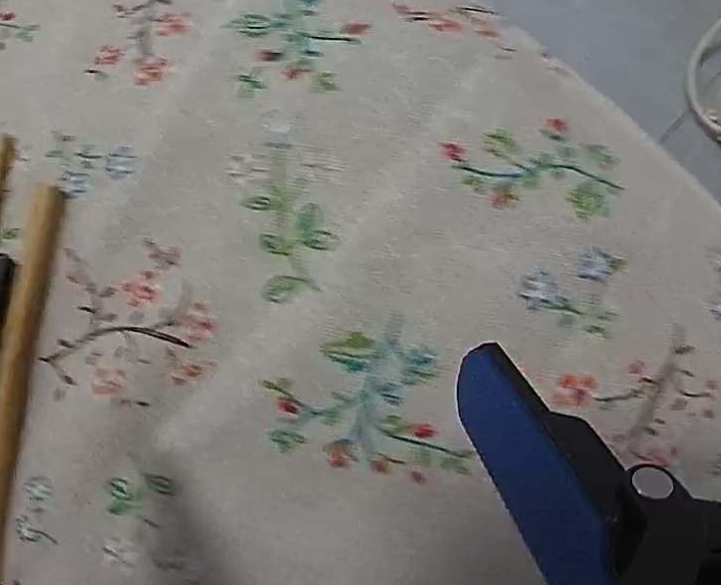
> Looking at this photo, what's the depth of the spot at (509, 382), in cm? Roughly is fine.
10
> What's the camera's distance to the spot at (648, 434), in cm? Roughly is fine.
16
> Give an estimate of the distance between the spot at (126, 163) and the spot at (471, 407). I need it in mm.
125
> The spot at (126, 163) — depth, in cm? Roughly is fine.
17
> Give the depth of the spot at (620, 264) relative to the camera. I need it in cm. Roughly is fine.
16
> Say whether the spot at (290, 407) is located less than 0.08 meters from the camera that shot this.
No.
